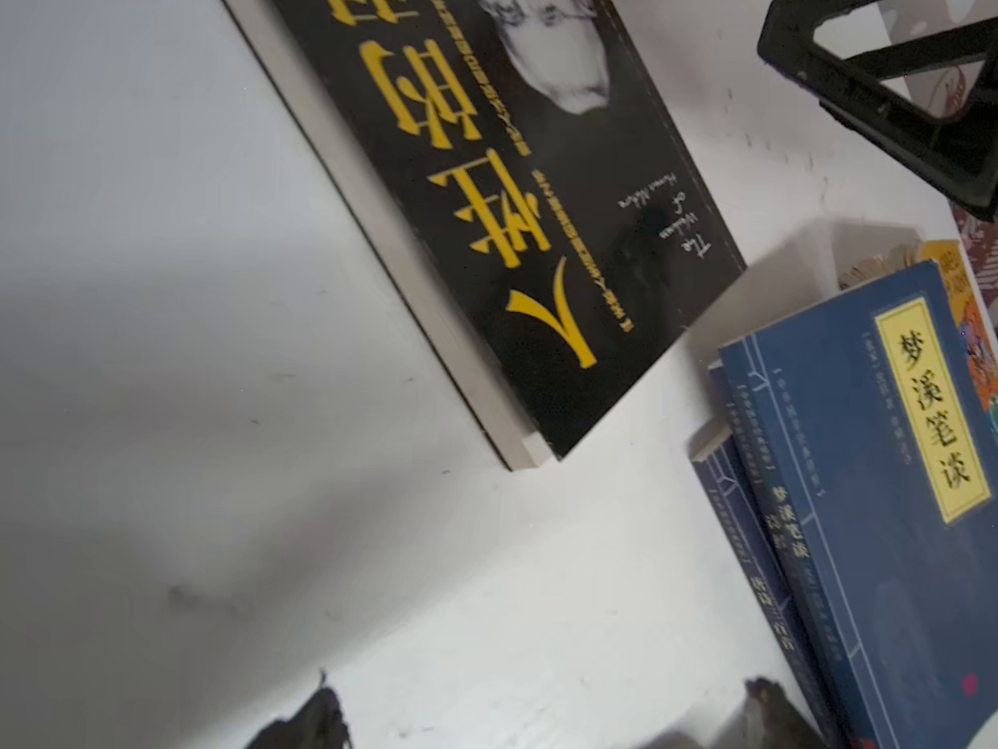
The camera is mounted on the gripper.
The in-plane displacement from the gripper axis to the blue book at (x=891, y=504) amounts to 148 millimeters right and 50 millimeters down.
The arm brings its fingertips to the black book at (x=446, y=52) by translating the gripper 29 millimeters left, 103 millimeters up and 137 millimeters forward.
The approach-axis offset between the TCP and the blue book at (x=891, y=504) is 121 millimeters.
